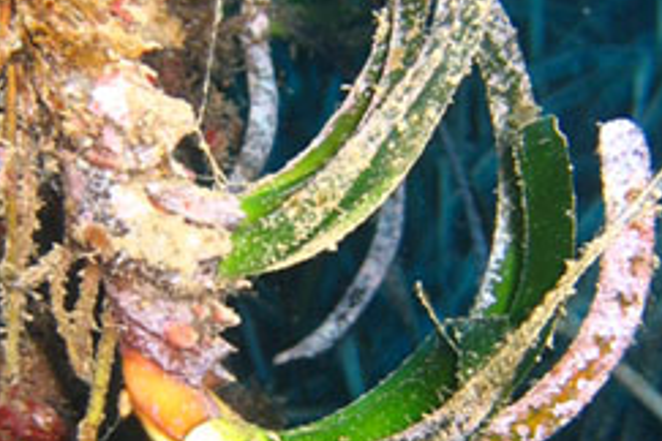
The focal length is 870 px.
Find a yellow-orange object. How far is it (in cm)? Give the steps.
Position in the image: (164, 398)
Opposite edges: (121, 360), (197, 426)
Size in the image = sqrt((197 - 121)^2 + (426 - 360)^2) = 101 px
Actual size: about 1.7 cm
Distance = focal length * actual size / size in the image = 870 * 1.7 / 101 = 14.6 cm
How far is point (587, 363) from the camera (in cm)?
14.3
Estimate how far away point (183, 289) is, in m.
0.137
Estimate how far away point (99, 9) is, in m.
0.122
